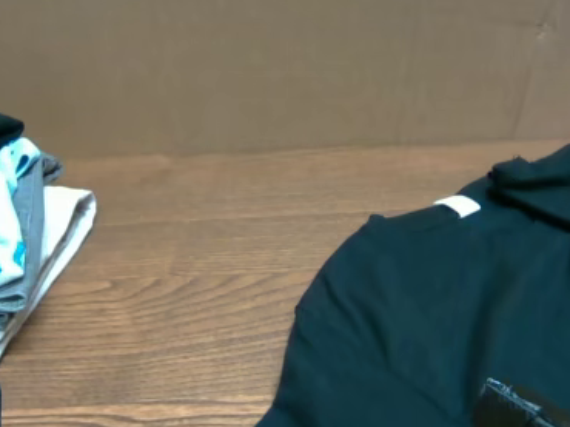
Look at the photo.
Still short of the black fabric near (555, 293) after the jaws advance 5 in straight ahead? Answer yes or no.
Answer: Yes
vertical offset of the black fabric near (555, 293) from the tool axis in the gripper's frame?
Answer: 5.5 in down
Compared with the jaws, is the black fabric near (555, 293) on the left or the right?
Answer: Right
